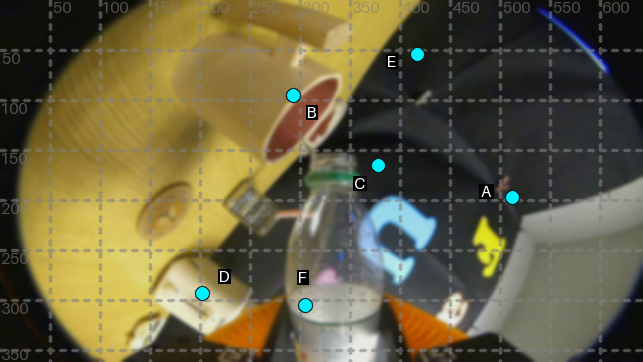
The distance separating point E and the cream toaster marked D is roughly 1203 mm.
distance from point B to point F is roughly 112 mm
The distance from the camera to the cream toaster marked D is 280 mm.
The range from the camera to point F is 98 mm.
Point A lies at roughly 1056 mm from the camera.
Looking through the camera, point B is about 68 mm away.
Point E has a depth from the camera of 784 mm.
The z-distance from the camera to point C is 868 mm.
